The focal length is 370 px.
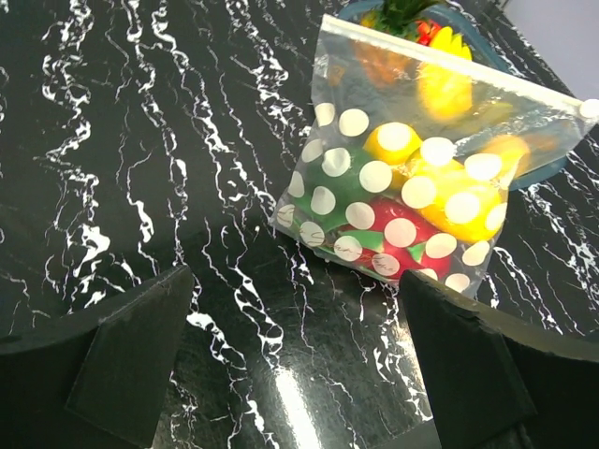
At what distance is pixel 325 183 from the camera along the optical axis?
358 mm

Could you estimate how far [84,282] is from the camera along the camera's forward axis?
364mm

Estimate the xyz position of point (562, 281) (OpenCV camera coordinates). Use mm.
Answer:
(360, 73, 497)

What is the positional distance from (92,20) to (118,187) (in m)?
0.293

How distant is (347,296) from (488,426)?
1.107 feet

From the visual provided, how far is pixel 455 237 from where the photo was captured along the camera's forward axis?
343 millimetres

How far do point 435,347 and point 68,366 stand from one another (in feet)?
0.320

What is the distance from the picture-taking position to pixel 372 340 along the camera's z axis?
1.319 feet

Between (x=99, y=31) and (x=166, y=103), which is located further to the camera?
(x=99, y=31)

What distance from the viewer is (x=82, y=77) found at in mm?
476

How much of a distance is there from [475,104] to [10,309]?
18.83 inches

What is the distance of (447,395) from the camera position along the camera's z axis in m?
0.105

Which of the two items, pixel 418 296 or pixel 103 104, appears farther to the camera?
pixel 103 104

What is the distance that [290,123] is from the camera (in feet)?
1.697

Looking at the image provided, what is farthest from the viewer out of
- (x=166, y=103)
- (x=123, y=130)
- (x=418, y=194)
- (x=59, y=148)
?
(x=166, y=103)

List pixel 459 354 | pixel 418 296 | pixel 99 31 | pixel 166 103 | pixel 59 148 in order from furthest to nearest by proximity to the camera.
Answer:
pixel 99 31 > pixel 166 103 > pixel 59 148 > pixel 418 296 > pixel 459 354

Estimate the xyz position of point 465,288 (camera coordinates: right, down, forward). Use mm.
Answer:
(174, 64, 384)

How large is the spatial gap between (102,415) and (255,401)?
289 millimetres

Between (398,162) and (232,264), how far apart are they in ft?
0.676

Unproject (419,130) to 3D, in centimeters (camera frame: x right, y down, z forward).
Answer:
(11.1, -9.1, 34.1)

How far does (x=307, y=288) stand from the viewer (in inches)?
16.25

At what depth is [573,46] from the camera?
0.739 metres

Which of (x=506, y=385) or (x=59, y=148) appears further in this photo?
(x=59, y=148)
